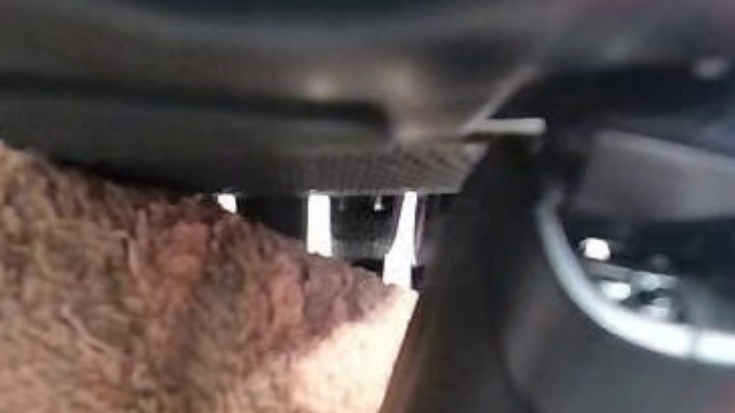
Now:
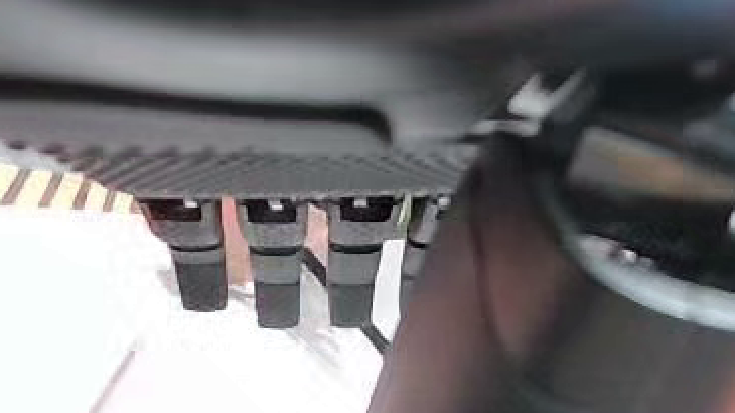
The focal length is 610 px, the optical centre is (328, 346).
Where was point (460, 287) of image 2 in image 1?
on the gripper
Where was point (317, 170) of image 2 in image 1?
on the gripper
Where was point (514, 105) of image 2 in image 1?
on the gripper
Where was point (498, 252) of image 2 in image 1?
on the gripper
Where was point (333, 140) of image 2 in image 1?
on the gripper
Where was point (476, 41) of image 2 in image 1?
on the gripper
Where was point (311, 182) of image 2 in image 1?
on the gripper
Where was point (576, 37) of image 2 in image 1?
on the gripper
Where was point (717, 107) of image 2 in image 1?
on the gripper
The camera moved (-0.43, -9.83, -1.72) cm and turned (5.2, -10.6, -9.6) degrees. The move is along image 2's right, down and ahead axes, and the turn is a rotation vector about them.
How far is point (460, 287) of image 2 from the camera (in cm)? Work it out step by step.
Match in image 1: it moves with the camera, so can't triangulate
Depth ≈ 6.1 cm
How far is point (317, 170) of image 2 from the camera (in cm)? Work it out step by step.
Match in image 1: it moves with the camera, so can't triangulate
Depth ≈ 7.2 cm
